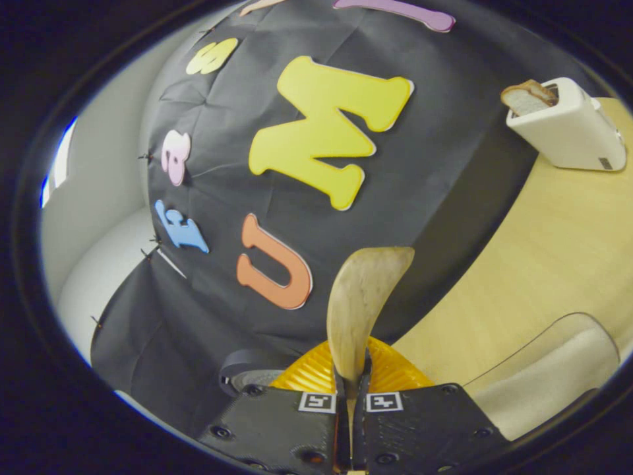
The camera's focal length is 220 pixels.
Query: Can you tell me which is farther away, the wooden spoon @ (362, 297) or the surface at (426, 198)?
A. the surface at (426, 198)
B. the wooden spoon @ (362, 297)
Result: A. the surface at (426, 198)
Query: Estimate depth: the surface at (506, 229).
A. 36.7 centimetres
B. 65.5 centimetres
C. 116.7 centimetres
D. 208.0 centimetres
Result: A. 36.7 centimetres
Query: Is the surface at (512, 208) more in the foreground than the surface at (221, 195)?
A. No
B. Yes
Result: B. Yes
